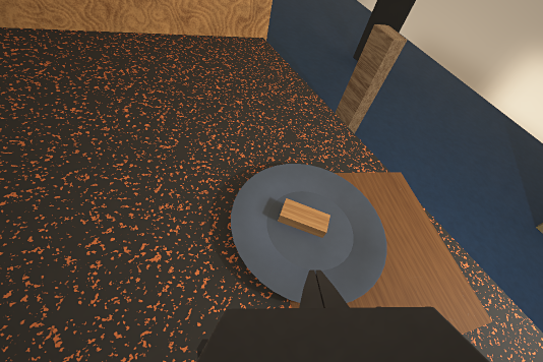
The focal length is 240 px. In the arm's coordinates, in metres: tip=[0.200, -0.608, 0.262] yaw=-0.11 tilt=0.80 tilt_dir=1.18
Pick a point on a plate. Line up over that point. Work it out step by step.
Plate: at (300, 249)
Going straight down, the gripper lands at: (262, 331)
Offset right in the image ≈ 0.049 m
Offset up in the image ≈ 0.120 m
Image right, in the arm's axes = (cos(yaw), sin(yaw)) = (cos(-0.11), sin(-0.11)) = (0.994, -0.110)
Image up, in the arm's axes = (-sin(yaw), cos(yaw)) = (0.110, 0.994)
Move = offset right × image right + offset up × image up = 0.049 × (0.994, -0.110) + 0.120 × (0.110, 0.994) = (0.062, 0.114) m
New position = tip + move = (0.200, -0.608) + (0.062, 0.114) = (0.262, -0.494) m
Distance to move = √(0.062² + 0.114²) = 0.130 m
Lined up already (within 0.02 m)? 0.130 ≥ 0.02, so no
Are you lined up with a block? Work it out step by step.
Block: at (304, 218)
Going straight down, the gripper lands at: (262, 331)
Offset right in the image ≈ 0.051 m
Offset up in the image ≈ 0.169 m
Image right, in the arm's axes = (cos(yaw), sin(yaw)) = (cos(-0.11), sin(-0.11)) = (0.994, -0.110)
Image up, in the arm's axes = (-sin(yaw), cos(yaw)) = (0.110, 0.994)
Move = offset right × image right + offset up × image up = 0.051 × (0.994, -0.110) + 0.169 × (0.110, 0.994) = (0.069, 0.162) m
New position = tip + move = (0.200, -0.608) + (0.069, 0.162) = (0.269, -0.446) m
Distance to move = √(0.069² + 0.162²) = 0.176 m
Lined up (within 0.02 m)? 0.176 ≥ 0.02, so no
